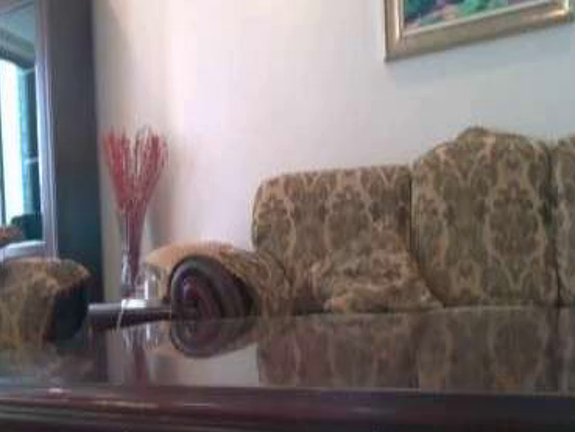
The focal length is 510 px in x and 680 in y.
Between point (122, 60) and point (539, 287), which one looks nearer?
point (539, 287)

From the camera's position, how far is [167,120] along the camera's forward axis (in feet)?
9.503

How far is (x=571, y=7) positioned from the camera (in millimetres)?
2319

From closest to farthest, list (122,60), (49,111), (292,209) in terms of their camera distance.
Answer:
(292,209)
(49,111)
(122,60)

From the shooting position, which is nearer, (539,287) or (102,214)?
(539,287)

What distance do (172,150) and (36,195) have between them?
834mm

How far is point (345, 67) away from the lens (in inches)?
103.07

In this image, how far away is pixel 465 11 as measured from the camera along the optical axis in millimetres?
2466

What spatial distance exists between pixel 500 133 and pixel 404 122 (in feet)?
1.469

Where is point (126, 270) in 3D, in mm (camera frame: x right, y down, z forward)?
(-905, 227, 2745)

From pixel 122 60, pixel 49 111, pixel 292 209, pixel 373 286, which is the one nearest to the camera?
pixel 373 286

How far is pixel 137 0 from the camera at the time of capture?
3011 millimetres

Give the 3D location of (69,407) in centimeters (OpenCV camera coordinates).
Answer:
(-26.5, 17.4, 57.3)

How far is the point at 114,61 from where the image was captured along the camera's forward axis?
3042mm

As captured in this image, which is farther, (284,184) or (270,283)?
(284,184)

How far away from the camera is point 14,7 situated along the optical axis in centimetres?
283.1

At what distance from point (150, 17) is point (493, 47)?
5.977ft

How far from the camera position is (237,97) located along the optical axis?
2776 millimetres

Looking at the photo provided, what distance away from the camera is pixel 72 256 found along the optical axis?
269.9cm

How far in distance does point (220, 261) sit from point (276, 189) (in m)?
0.633

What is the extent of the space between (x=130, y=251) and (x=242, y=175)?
2.313 feet

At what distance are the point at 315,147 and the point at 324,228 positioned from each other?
463mm

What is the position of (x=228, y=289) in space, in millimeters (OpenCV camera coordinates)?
(-220, 201, 1825)
